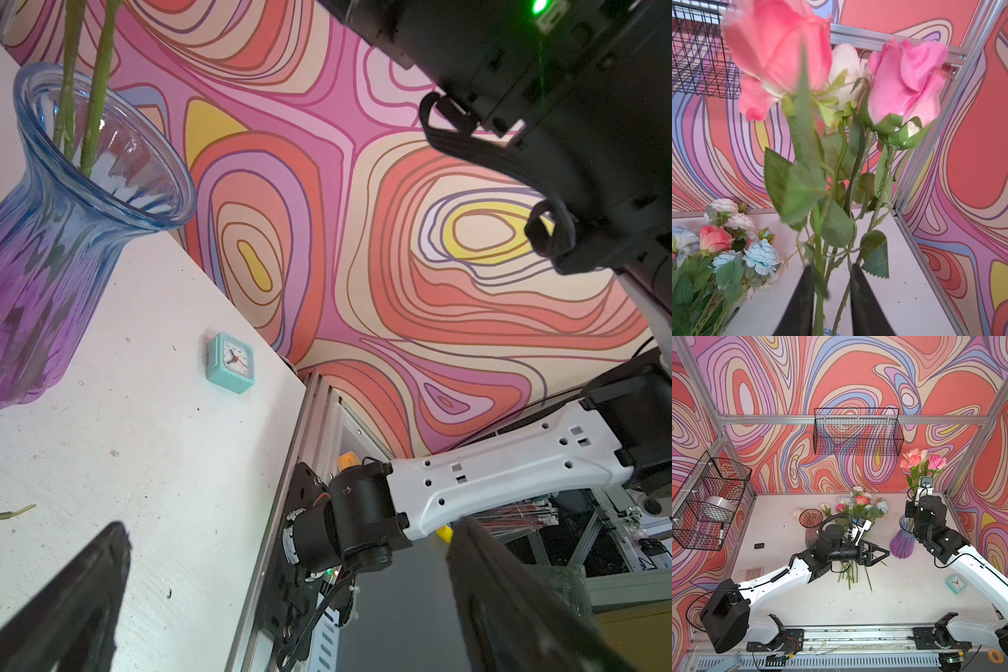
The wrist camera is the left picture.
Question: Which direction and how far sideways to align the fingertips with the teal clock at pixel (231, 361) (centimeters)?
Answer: left 6.8

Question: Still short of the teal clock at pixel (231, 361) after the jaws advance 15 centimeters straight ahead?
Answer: yes

